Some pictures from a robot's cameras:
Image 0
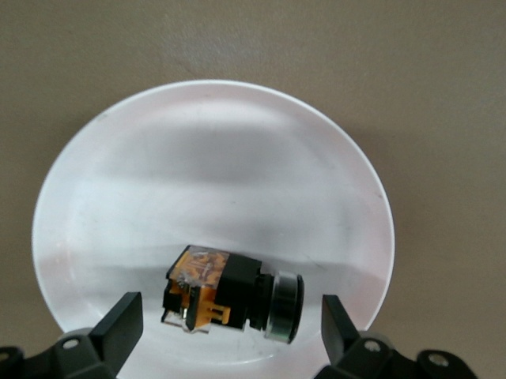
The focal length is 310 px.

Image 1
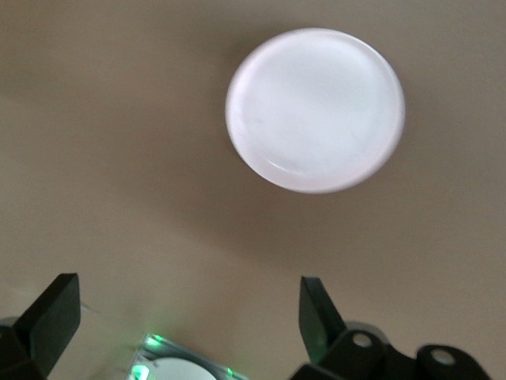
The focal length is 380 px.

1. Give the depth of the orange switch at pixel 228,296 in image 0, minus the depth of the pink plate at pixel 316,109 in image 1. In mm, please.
-277 millimeters
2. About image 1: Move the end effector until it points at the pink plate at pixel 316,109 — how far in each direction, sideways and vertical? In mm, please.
right 124 millimeters and up 73 millimeters
